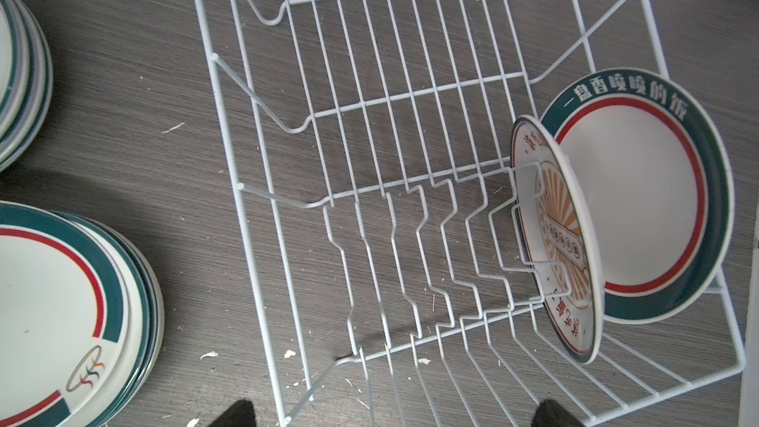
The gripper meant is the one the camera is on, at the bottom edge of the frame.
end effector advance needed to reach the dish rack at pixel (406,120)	27.5 centimetres
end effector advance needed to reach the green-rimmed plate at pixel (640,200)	13.5 centimetres
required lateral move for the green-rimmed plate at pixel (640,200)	Right
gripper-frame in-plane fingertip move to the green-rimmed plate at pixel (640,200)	Right 16.6 centimetres, then up 2.5 centimetres
